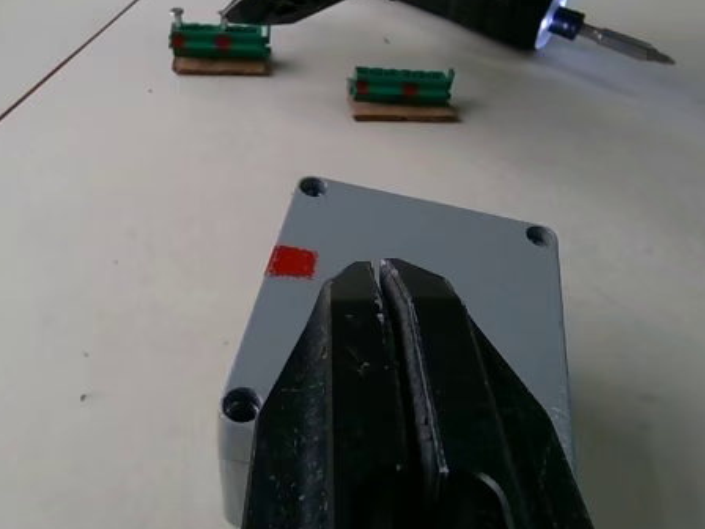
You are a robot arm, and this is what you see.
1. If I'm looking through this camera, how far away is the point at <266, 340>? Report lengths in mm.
Approximately 137 millimetres.
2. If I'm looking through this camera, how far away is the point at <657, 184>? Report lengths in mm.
Approximately 286 millimetres.
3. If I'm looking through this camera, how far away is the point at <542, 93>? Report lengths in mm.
Approximately 322 millimetres.
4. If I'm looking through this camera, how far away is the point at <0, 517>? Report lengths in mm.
Approximately 160 millimetres.
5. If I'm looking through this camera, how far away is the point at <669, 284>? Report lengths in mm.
Approximately 247 millimetres.
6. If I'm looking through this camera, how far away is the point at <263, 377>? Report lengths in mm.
Approximately 131 millimetres.
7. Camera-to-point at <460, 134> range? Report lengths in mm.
Approximately 291 millimetres.
